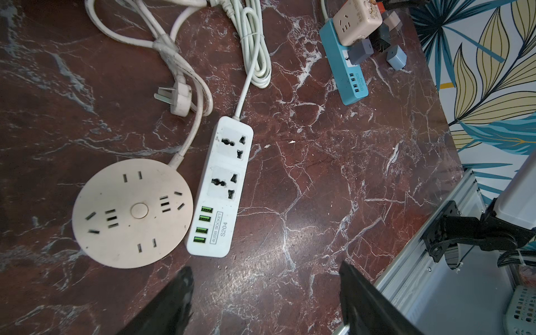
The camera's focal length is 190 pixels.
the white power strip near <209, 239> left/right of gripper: left
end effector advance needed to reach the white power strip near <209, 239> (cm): 9.3
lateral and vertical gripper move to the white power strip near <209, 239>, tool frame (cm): left by 6.5, down by 7.6
